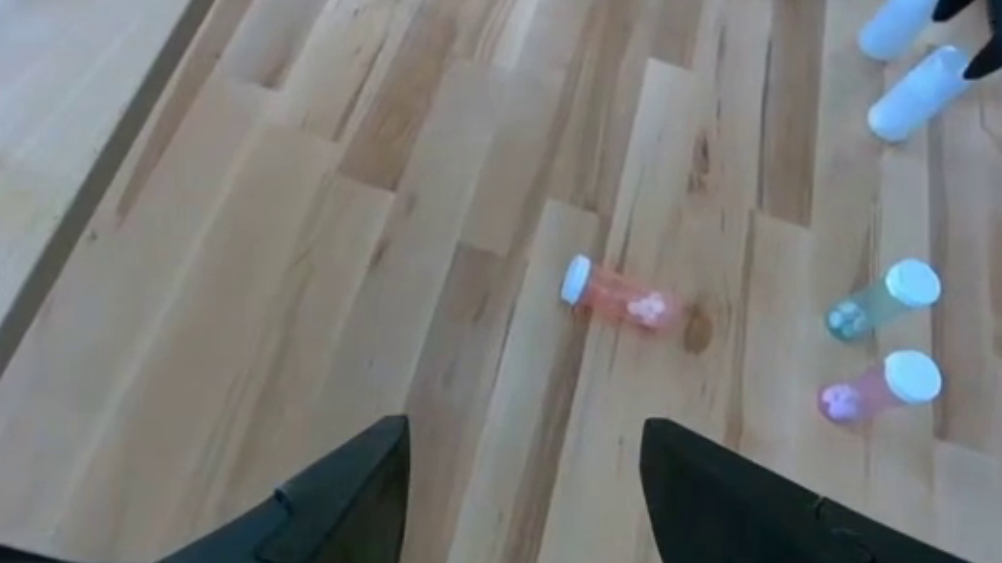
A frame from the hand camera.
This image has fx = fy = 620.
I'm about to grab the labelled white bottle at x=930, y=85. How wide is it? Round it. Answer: I'd estimate 0.03 metres.
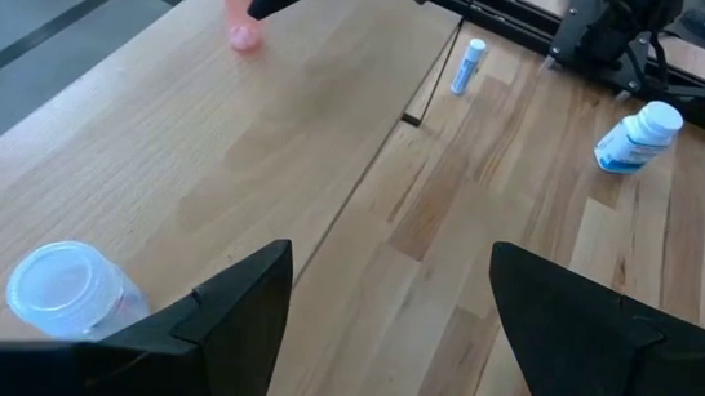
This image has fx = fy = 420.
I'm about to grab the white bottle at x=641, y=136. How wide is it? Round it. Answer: I'd estimate 0.05 metres.
